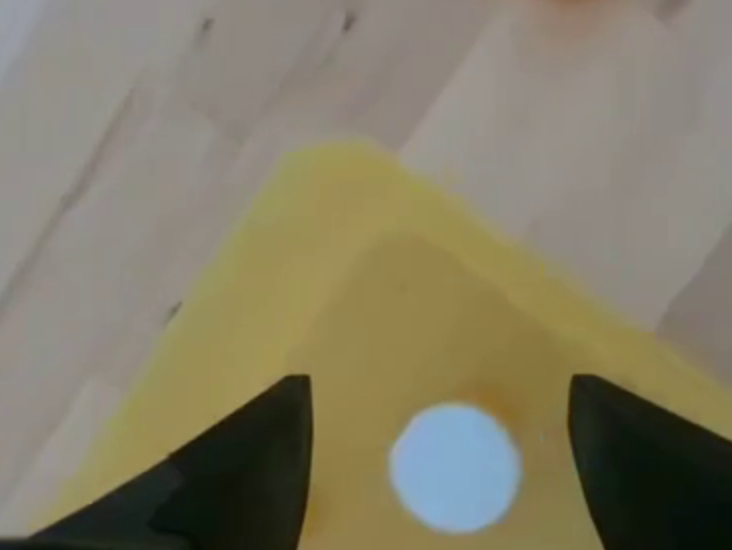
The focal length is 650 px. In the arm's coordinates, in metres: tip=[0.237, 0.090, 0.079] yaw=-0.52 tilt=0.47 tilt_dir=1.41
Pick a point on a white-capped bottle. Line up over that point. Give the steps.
White-capped bottle: at (455, 467)
Where the gripper would land: (456, 395)
Offset right in the picture ≈ -0.001 m
Offset up in the picture ≈ -0.014 m
Picture right, in the arm's axes = (cos(yaw), sin(yaw)) = (cos(-0.52), sin(-0.52)) = (0.868, -0.497)
Picture up, in the arm's axes = (-sin(yaw), cos(yaw)) = (0.497, 0.868)
Move = offset right × picture right + offset up × picture up = -0.001 × (0.868, -0.497) + (-0.014) × (0.497, 0.868) = (-0.008, -0.012) m
Goal = tip + move = (0.237, 0.090) + (-0.008, -0.012) = (0.229, 0.078) m
Distance to move = √((-0.008)² + (-0.012)²) = 0.014 m
Lined up to begin with (within 0.02 m)? 0.014 < 0.02, so yes
